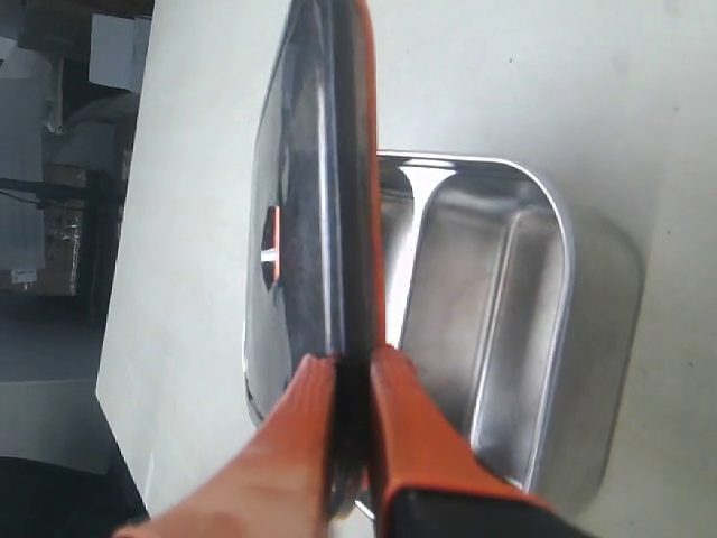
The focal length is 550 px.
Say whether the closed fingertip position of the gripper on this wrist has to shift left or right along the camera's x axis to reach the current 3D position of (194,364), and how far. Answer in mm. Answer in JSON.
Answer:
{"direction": "left", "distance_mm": 175}

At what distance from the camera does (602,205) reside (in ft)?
0.737

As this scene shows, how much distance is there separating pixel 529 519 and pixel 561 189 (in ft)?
0.654

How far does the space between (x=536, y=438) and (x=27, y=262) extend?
2.082m

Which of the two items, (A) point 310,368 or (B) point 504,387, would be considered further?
(B) point 504,387

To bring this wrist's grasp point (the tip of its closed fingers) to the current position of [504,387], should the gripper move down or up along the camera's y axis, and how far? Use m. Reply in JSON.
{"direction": "down", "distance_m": 0.032}

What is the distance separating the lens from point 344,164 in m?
0.108

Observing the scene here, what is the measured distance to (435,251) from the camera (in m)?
0.246

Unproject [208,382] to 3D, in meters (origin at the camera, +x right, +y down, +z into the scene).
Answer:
(-0.148, 0.137, 0.557)

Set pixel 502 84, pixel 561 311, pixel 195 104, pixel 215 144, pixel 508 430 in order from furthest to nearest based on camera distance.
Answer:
pixel 195 104 → pixel 215 144 → pixel 502 84 → pixel 508 430 → pixel 561 311

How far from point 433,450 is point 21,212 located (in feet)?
6.824

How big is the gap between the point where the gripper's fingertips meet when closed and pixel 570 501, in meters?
0.128

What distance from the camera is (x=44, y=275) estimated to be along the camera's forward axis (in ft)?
6.387

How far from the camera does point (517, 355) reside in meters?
0.248

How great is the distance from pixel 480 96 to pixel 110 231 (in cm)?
195.1

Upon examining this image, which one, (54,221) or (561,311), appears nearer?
(561,311)

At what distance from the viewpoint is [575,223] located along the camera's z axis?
17.0 cm

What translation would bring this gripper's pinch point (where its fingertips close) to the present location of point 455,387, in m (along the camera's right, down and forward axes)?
(0.047, 0.035, 0.142)

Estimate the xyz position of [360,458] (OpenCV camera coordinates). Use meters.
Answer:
(0.001, 0.041, 0.108)

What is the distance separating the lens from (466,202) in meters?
0.243

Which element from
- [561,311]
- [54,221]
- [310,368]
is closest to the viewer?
[310,368]

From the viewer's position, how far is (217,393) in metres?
0.535

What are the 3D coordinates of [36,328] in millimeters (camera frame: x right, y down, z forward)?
(-1052, 271, 1831)

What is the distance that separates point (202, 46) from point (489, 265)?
0.569 m

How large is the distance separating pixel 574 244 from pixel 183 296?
1.848 feet

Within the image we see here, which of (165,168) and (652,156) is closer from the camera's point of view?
(652,156)

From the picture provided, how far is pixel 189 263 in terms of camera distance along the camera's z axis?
646 mm
